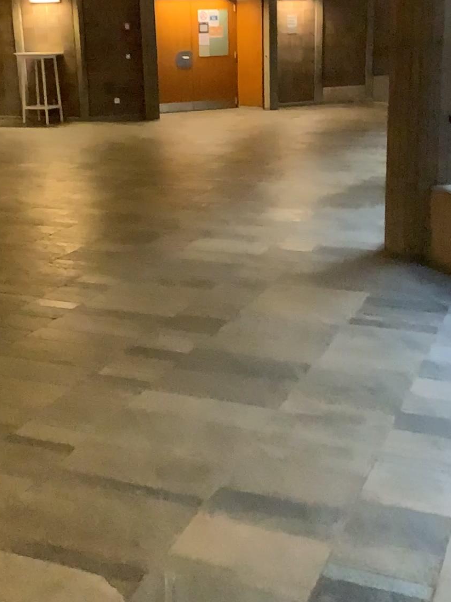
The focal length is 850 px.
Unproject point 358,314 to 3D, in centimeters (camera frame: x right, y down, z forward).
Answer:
(70, 7, 453)

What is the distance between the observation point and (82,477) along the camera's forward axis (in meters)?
2.98

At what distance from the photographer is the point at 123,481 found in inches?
116

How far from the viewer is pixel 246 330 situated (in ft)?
14.2

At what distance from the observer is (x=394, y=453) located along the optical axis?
10.2ft

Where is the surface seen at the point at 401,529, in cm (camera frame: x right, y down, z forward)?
(54, 69, 265)

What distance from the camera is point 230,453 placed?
10.3 ft

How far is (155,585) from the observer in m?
2.41

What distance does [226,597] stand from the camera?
2.36 meters

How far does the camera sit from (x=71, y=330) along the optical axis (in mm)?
4392

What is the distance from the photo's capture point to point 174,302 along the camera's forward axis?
15.6 feet
